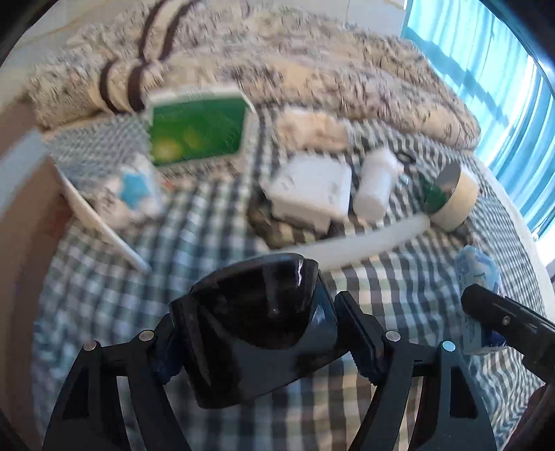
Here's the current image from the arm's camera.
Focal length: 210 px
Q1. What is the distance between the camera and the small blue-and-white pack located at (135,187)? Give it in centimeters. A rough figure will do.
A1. 13 centimeters

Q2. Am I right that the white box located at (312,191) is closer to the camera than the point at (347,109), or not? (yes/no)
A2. yes

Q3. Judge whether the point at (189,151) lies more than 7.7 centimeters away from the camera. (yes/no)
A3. yes

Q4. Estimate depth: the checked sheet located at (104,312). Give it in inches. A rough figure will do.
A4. 4 inches

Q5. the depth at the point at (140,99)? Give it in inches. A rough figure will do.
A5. 11 inches

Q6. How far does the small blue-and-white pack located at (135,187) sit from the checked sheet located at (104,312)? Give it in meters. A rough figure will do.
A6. 0.09 meters

